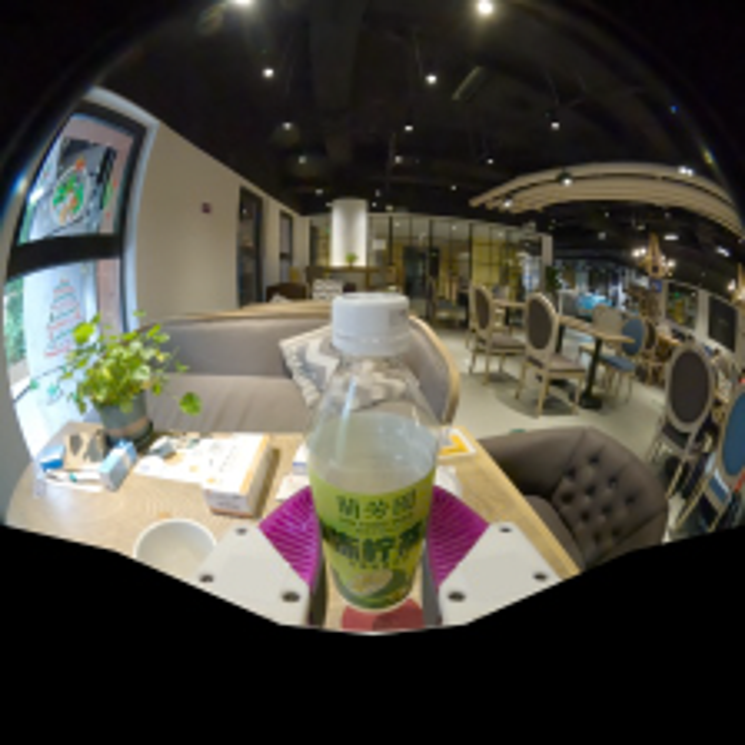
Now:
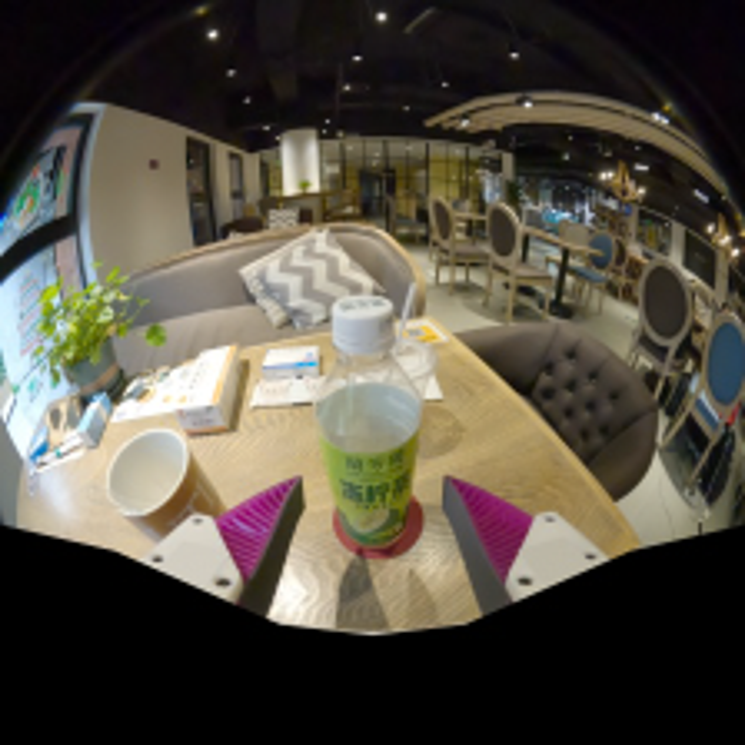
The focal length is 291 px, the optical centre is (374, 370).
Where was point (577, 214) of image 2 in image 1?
[610, 297]
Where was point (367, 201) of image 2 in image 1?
[410, 280]
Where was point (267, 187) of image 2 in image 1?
[315, 254]
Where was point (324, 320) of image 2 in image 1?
hidden
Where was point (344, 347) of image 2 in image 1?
moved
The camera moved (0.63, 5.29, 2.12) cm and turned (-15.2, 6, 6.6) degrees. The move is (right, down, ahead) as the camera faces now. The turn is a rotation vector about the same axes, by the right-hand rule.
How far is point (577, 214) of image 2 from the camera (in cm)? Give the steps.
In image 1: (610, 297)
Lens distortion: too large to triangulate
Depth ≈ 443.7 cm
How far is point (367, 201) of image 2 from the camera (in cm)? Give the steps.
In image 1: (410, 280)
Lens distortion: too large to triangulate
Depth ≈ 532.3 cm
